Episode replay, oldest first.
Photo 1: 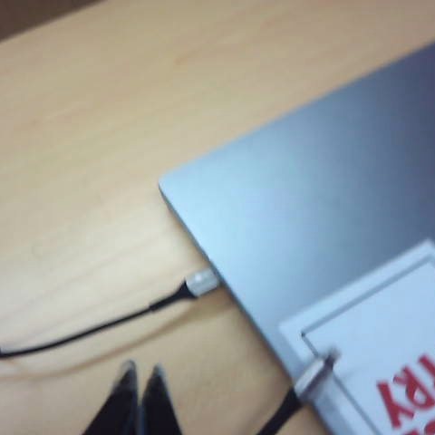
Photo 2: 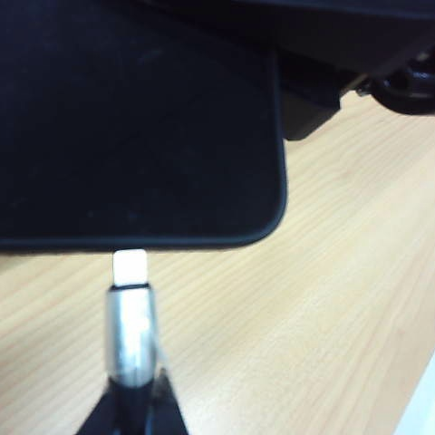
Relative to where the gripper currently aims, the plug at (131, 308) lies 0.0 inches left and 0.9 inches up.
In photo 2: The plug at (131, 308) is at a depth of 3.2 inches.
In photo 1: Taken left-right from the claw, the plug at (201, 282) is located 0.8 inches right.
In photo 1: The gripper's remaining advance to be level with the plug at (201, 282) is 4.6 inches.
